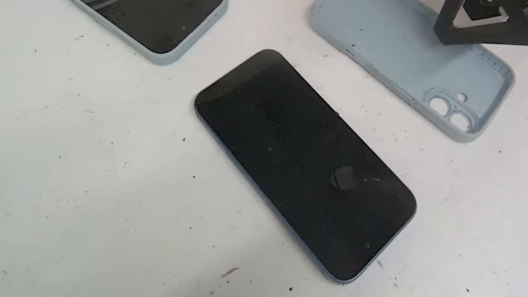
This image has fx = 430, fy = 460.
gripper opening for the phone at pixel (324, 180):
7.0 cm
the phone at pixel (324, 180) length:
14.6 cm
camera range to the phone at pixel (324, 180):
26.6 cm
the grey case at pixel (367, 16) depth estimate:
33.3 cm
